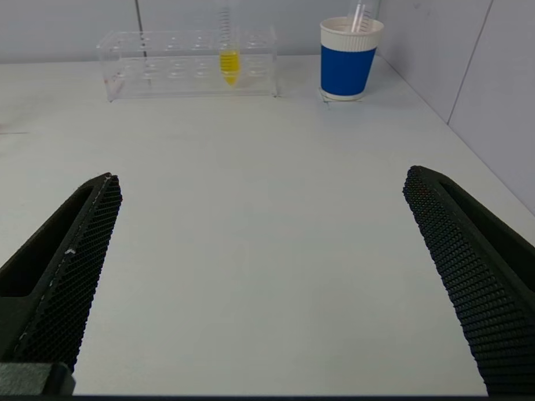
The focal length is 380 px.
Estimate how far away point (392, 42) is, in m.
0.595
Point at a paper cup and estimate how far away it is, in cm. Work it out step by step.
Position in the image: (348, 48)
Endpoints: (352, 33), (352, 99)
Span in the image = 99 - 33 = 66 px
Real span ≈ 8.4 cm
Distance from the camera = focal length · real span / span in the image = 380 · 8.4 / 66 = 48.4 cm
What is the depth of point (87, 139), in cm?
43.5
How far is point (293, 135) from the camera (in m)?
0.429
